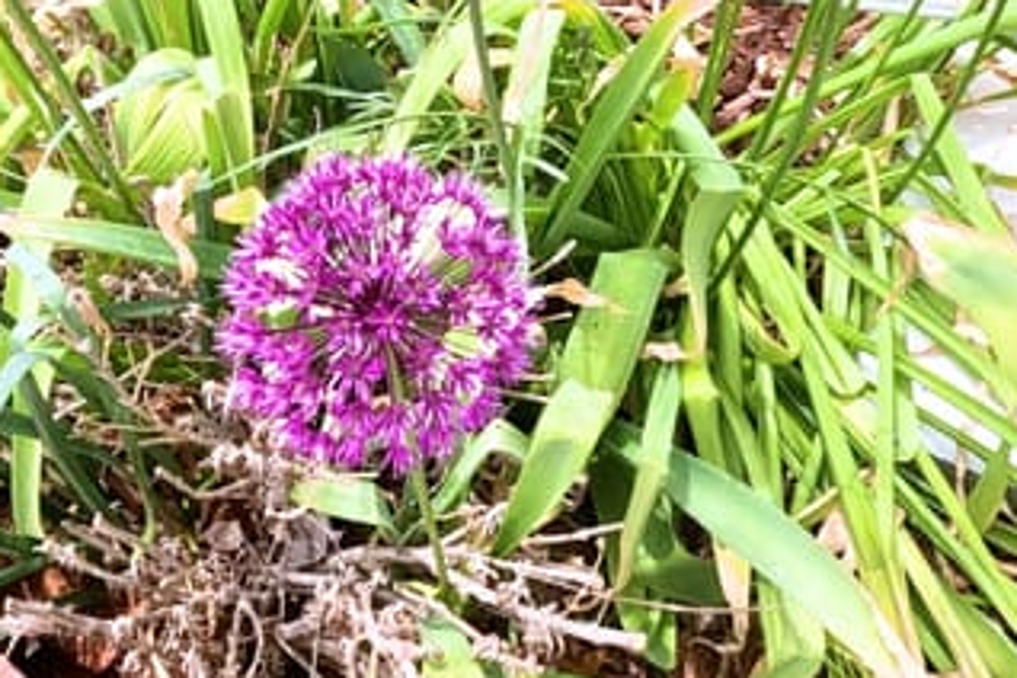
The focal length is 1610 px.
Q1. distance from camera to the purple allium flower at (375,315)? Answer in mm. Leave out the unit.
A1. 506

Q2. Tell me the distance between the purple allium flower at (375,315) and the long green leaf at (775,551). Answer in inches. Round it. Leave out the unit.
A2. 10

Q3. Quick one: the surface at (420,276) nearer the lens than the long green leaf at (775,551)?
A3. Yes

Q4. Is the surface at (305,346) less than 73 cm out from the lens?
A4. Yes

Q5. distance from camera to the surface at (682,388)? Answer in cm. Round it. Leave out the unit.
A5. 75

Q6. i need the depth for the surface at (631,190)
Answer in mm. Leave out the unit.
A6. 825

